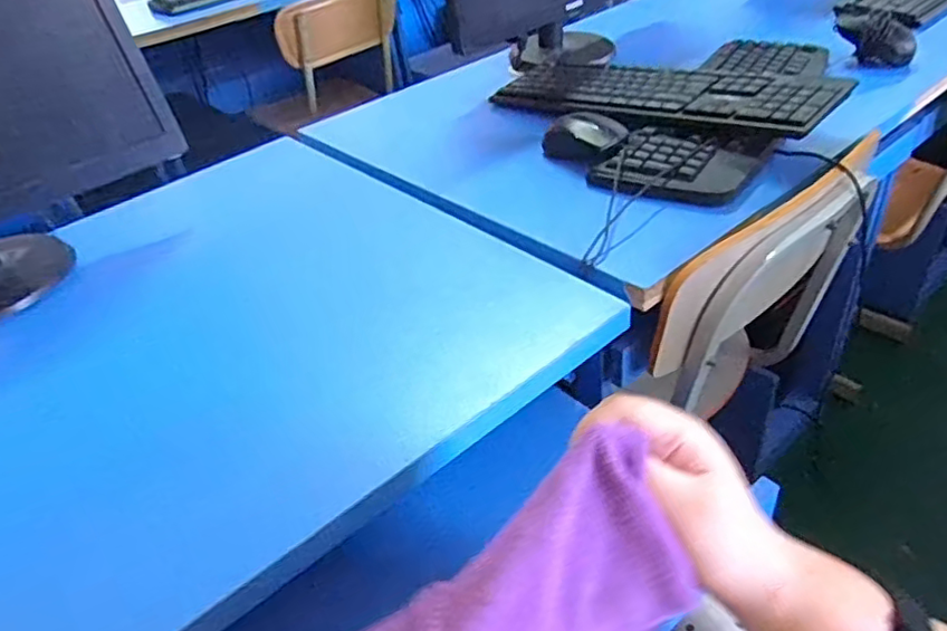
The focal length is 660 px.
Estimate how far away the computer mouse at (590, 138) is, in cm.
73.6
